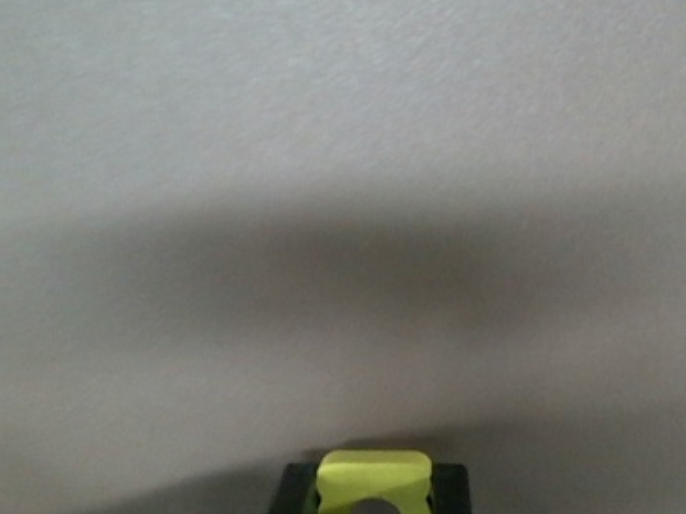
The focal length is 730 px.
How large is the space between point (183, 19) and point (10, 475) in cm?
10.7

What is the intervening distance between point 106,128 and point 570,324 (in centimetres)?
11.0

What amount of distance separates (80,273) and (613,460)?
0.417 feet

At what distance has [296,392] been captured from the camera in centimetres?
16.6

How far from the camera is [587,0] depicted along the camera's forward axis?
151mm

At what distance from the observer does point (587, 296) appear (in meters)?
0.161

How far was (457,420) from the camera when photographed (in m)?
0.166

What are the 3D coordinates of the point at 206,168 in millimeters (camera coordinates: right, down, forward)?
(-29, -19, 159)

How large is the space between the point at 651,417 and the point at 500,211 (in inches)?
2.37

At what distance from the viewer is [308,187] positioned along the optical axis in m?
0.159

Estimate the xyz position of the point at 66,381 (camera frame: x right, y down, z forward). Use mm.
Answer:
(-60, 27, 167)

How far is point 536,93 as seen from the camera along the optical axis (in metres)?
0.154

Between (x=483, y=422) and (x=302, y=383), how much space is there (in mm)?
42

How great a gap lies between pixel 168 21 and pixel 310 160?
4.1 cm

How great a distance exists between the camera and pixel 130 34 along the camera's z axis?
0.510 feet

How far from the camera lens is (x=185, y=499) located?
17.1cm

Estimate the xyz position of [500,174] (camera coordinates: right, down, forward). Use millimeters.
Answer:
(35, -18, 157)

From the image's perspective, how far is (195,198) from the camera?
0.526 ft
